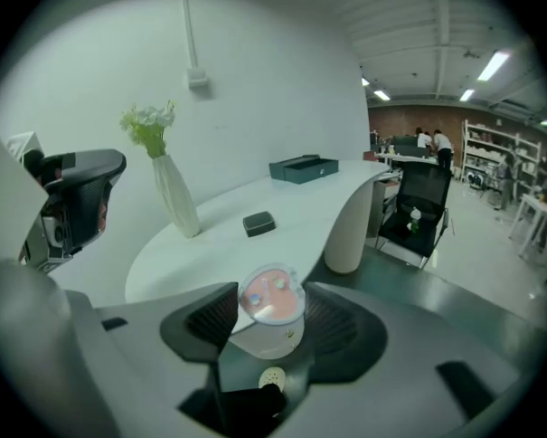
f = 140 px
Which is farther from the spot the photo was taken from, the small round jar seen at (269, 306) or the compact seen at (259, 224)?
compact
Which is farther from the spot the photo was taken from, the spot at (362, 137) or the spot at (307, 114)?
spot at (362, 137)
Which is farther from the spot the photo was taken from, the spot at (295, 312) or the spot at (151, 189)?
spot at (151, 189)
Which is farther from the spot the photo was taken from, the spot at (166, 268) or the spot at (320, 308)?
spot at (166, 268)
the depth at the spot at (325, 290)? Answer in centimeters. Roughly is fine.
9
